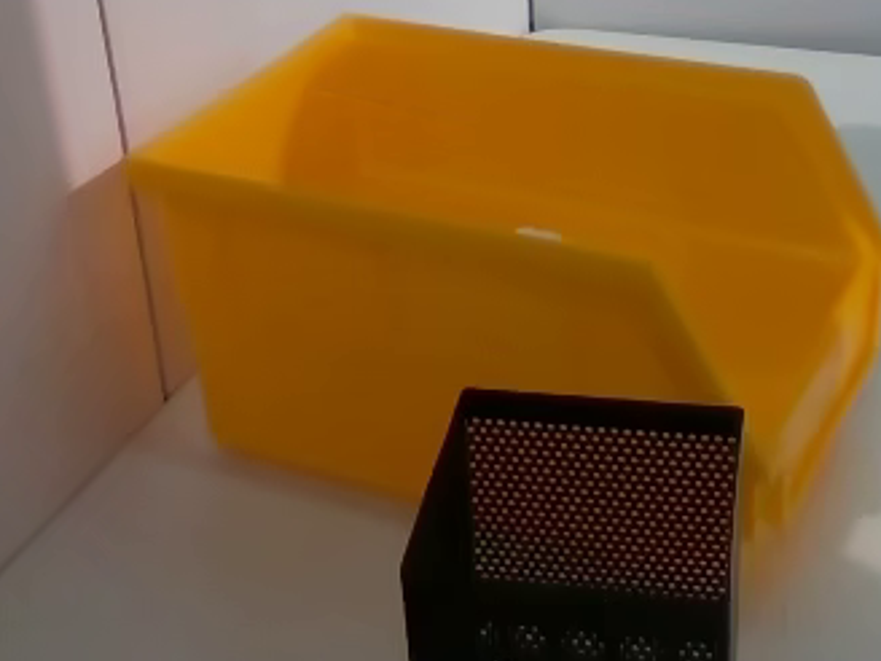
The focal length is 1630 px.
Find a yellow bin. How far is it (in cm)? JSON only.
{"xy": [417, 216], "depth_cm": 47.5}
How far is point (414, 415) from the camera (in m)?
0.521
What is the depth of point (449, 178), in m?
0.619
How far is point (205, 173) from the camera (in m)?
0.506
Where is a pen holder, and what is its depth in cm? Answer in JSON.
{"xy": [573, 541], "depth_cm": 42.4}
